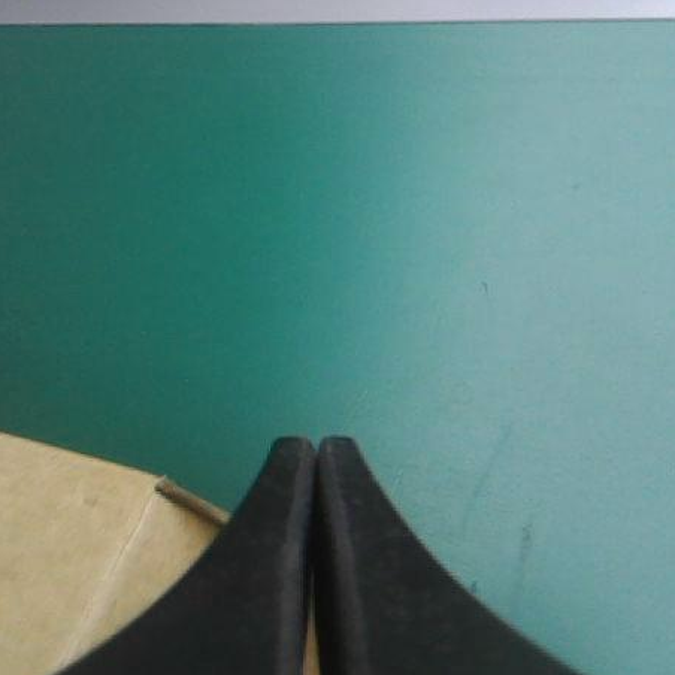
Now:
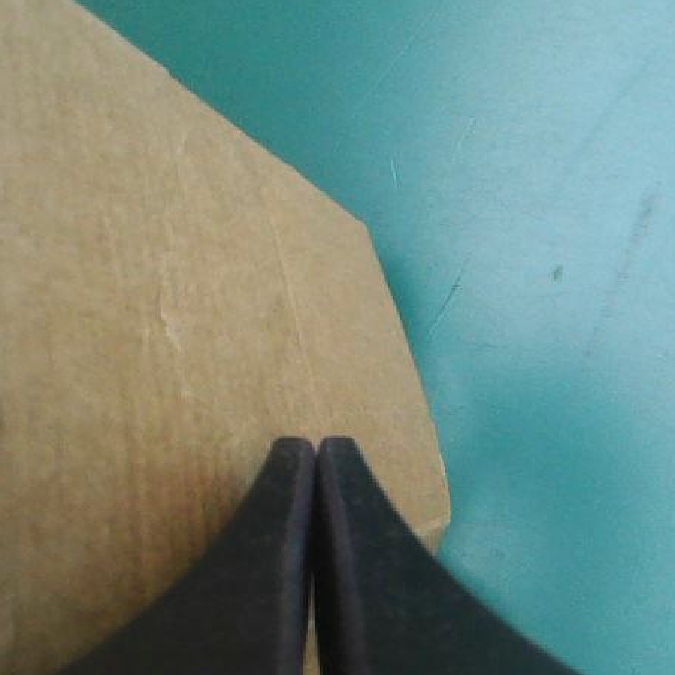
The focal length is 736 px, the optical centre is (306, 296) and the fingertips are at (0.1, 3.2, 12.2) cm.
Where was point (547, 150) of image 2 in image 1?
[452, 492]
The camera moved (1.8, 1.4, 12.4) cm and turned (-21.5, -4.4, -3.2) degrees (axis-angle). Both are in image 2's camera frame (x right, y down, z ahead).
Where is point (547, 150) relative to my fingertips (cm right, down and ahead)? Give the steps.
In image 1: (452, 492)
Lens distortion: small
Without the rotation = (452, 492) rotated by (21.5, 4.4, 3.2) degrees = (504, 221)
Shift in y = 221 - 150 = 71 px
Pixels from centre = 221 - 296 = -75 px
Depth = (focal length * move down - pixels from centre * move ahead) / shift = (736 * 1.4 - (-75) * 12.4) / 71 = (1030.4 - (-930)) / 71 = 1960.4 / 71 = 27.6 cm
Right of the camera = (x - centre x) * depth / focal length = (547 - 306) * 27.6 / 736 = 9.0 cm
Down from the camera = (y - centre y) * depth / focal length = (150 - 296) * 27.6 / 736 = -5.5 cm
Offset = (right, down, depth) - fingertips = (9.0, -5.5, 27.6) - (0.1, 3.2, 12.2) = (8.9, -8.7, 15.4) cm
Would the fingertips close on that exact spot? no
